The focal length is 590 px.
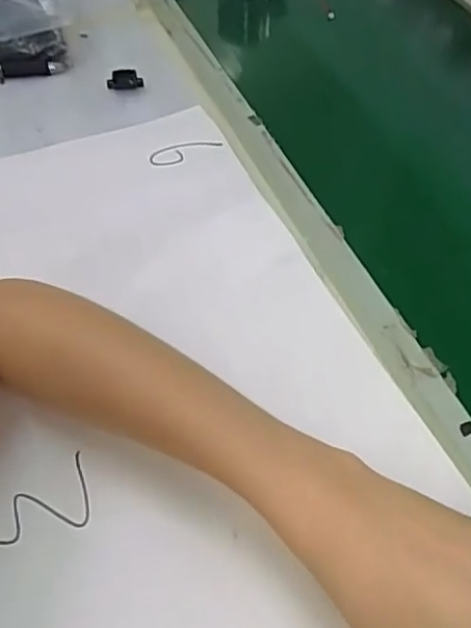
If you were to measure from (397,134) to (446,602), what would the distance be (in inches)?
24.36

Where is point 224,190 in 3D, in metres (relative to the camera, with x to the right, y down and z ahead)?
(-0.006, -0.088, 0.431)

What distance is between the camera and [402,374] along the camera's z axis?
356 millimetres

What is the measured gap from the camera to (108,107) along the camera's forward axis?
0.504 metres

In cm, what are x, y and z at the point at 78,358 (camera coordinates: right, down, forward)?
(-7.0, 2.1, 27.5)

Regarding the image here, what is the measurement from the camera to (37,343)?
28.1cm

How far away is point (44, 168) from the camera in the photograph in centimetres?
44.9

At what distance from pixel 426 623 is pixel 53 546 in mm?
178

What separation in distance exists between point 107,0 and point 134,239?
33.1 cm

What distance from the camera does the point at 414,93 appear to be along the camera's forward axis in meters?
0.725

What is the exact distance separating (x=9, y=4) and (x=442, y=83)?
1.544ft

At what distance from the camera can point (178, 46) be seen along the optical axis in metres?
0.578

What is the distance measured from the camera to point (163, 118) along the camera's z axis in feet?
1.579

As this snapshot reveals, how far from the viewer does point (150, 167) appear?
44.4cm

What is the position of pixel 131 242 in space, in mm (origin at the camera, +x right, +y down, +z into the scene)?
(-68, -47, 408)

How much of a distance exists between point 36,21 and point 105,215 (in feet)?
0.714

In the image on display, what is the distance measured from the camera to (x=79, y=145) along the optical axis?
46.4 centimetres
